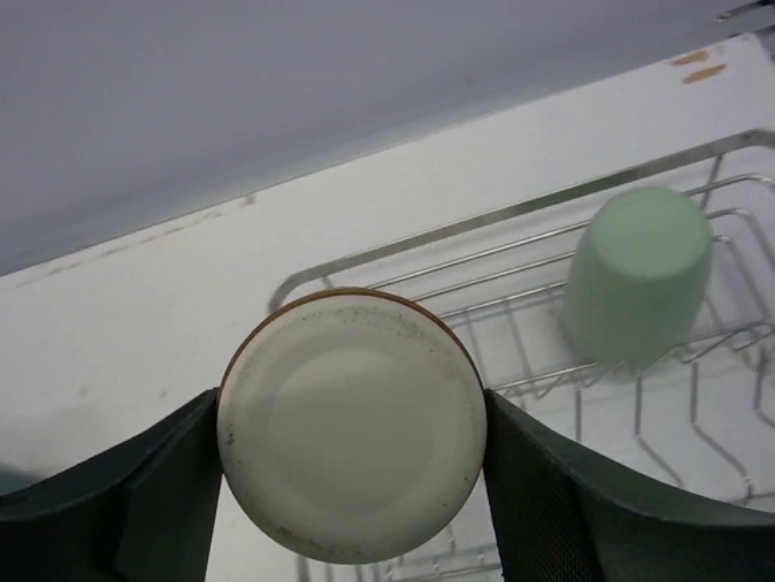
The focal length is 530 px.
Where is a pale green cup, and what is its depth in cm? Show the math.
Position in the image: (634, 276)
Endpoints: (571, 261), (705, 294)
Apparent size = √((705 − 571)² + (294 − 261)²) = 138 px
True size ≈ 7.1 cm
Distance from the camera = focal length × true size ÷ apparent size = 530 × 7.1 ÷ 138 = 27.3 cm
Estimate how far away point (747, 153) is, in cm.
38.5
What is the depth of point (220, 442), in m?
0.13
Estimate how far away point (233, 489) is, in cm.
13.2
